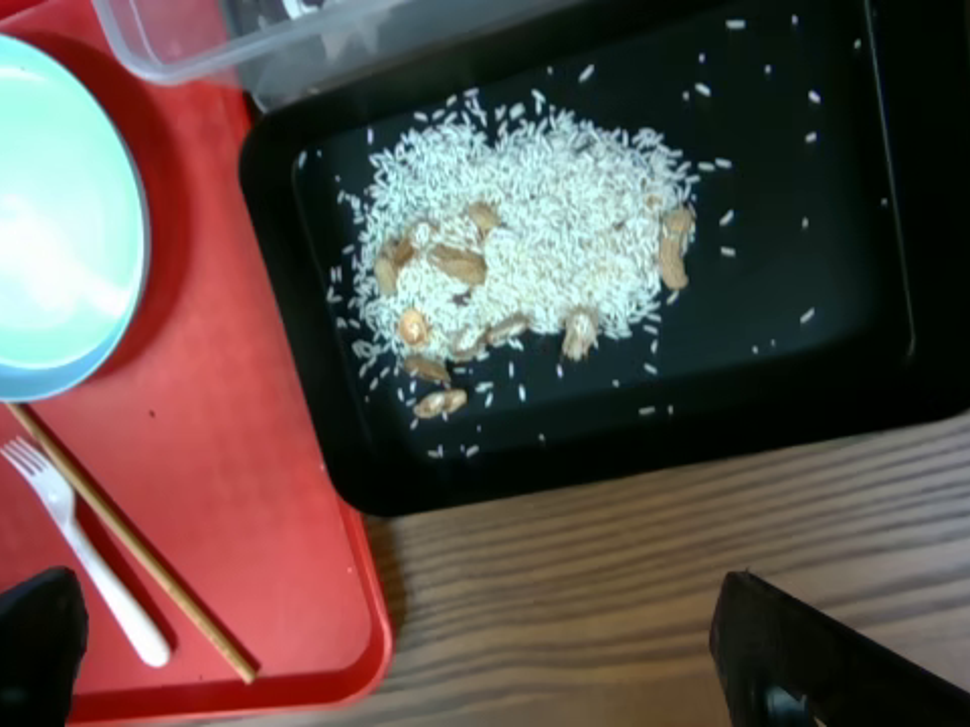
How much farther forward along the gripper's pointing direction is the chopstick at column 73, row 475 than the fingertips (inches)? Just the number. 9
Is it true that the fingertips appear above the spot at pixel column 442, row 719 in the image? yes
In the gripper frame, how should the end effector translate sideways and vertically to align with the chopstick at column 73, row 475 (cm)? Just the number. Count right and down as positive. [-19, 14]
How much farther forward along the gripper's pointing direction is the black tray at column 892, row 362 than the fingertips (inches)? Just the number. 7
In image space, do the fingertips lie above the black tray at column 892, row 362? no
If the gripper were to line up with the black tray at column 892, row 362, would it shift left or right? right
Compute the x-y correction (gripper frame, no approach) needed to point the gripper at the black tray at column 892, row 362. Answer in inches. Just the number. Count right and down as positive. [8, 2]
